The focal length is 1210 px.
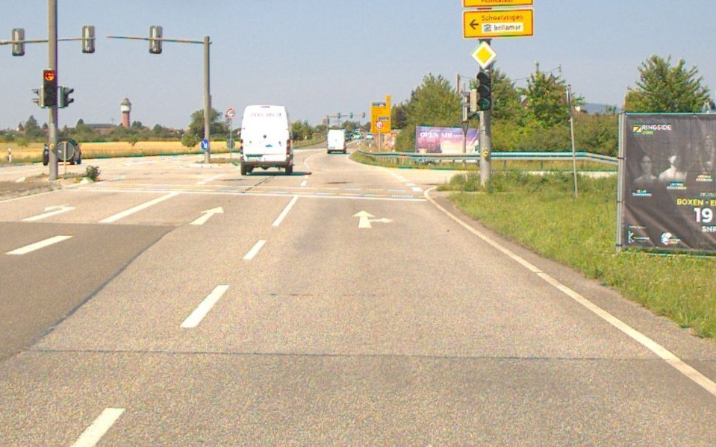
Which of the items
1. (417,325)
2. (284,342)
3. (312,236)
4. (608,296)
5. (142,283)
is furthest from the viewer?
(312,236)

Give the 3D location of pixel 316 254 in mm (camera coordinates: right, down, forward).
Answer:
(-570, 410, 16945)

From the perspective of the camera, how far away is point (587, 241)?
57.4ft

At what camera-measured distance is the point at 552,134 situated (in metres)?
71.3

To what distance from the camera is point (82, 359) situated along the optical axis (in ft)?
28.6

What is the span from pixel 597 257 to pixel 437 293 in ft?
10.4

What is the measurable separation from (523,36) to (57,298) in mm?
25360

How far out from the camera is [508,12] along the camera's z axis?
1389 inches

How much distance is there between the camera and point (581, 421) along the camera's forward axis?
682 cm

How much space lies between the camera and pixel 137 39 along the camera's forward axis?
62.2 m

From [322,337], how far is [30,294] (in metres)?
3.80

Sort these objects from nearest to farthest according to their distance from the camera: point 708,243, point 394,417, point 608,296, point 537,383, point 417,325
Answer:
point 394,417 < point 537,383 < point 417,325 < point 608,296 < point 708,243

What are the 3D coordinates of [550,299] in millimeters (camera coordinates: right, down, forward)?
(1932, 725, 12092)

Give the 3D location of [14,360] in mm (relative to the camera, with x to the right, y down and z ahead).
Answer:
(-2392, 909, 8557)

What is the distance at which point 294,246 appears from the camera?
18.0m

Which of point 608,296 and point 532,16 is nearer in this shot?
point 608,296

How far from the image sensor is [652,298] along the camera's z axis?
38.7 ft

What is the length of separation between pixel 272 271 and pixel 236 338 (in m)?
5.00

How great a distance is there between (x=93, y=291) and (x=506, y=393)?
6113mm

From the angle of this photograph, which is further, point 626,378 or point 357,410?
point 626,378

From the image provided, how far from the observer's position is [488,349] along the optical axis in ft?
29.9

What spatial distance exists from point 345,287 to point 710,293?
3822 millimetres

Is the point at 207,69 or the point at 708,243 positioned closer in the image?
the point at 708,243
